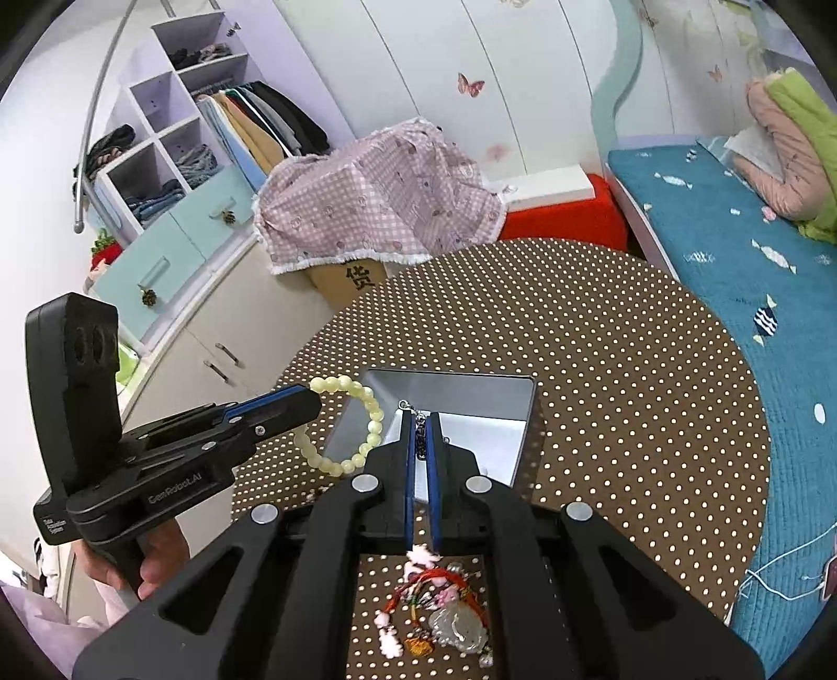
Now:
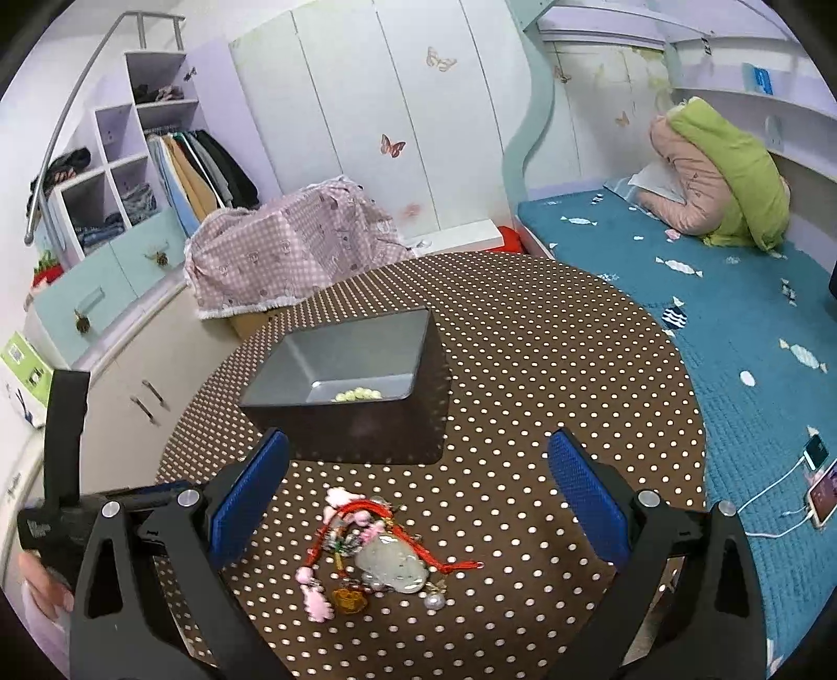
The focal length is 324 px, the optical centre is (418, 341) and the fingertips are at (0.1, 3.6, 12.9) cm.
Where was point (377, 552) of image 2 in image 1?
[448, 616]
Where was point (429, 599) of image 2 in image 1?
[484, 659]
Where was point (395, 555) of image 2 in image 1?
[463, 621]
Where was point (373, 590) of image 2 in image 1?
[439, 642]
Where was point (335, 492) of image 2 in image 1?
[416, 550]
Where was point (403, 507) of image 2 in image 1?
[478, 573]
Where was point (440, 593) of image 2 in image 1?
[493, 655]
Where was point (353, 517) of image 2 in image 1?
[431, 579]
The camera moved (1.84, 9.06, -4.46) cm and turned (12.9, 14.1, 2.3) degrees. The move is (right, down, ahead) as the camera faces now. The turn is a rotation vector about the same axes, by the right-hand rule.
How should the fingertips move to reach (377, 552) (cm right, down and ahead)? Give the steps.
Same point in image 1: (448, 616)
Lens distortion: too large to triangulate
Depth by eye: about 15.7 cm
Right of the camera: about -2.3 cm
Down from the camera: about 12.2 cm
From the fingertips = (right, down, depth) - fingertips = (-2.3, 12.2, 15.7) - (0.1, 3.6, 12.9) = (-2.4, 8.6, 2.8) cm
Between the fingers? no
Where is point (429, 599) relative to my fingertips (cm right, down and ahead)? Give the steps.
Same point in image 1: (484, 659)
Lens distortion: too large to triangulate
Depth by eye: about 12.9 cm
Right of the camera: about 0.6 cm
Down from the camera: about 13.5 cm
From the fingertips = (right, down, depth) - fingertips = (0.6, 13.5, 12.9) - (0.1, 3.6, 12.9) = (0.5, 9.9, 0.0) cm
Between the fingers? no
